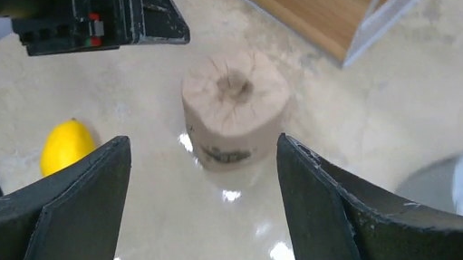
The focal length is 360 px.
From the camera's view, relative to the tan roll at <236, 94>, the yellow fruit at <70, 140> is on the left.
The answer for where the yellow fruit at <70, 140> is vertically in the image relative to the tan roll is down.
